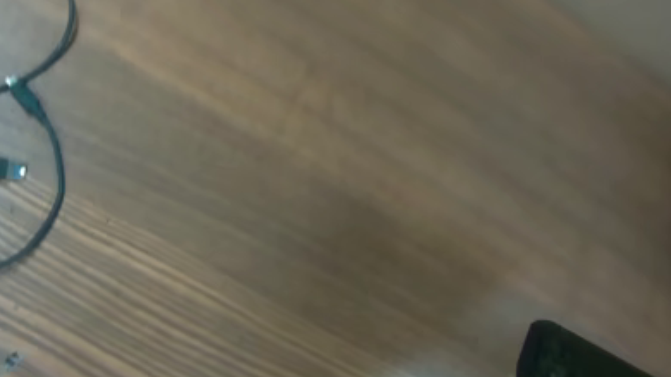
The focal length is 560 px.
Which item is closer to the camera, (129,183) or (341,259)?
(129,183)

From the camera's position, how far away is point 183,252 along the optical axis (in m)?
0.434

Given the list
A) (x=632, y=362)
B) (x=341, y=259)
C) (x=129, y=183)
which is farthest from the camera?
(x=632, y=362)

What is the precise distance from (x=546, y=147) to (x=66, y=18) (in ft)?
1.740

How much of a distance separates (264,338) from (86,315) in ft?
0.458

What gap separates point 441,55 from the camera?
24.69 inches

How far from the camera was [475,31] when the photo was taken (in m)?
0.664

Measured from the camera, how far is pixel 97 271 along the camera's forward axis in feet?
1.309

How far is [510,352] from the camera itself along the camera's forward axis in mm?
577

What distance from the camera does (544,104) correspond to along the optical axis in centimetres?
69.1

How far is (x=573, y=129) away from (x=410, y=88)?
0.237 meters

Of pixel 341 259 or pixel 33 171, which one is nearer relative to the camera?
pixel 33 171

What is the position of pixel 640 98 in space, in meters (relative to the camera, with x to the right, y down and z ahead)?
(0.400, -0.121, 0.788)

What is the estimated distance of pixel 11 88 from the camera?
38.9 cm

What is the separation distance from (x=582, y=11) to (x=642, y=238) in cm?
29.5

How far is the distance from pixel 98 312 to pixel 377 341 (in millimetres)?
239

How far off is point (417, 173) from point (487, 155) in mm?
101

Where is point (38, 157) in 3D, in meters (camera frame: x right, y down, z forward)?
(-0.223, -0.023, 0.394)

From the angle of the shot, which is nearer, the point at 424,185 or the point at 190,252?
the point at 190,252

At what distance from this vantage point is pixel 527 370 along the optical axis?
4.00 inches

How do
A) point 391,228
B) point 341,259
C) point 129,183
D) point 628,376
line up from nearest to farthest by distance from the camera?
point 628,376, point 129,183, point 341,259, point 391,228

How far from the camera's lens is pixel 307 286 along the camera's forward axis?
483 millimetres

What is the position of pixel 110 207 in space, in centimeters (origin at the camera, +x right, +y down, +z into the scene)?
(-17.3, 1.5, 41.3)
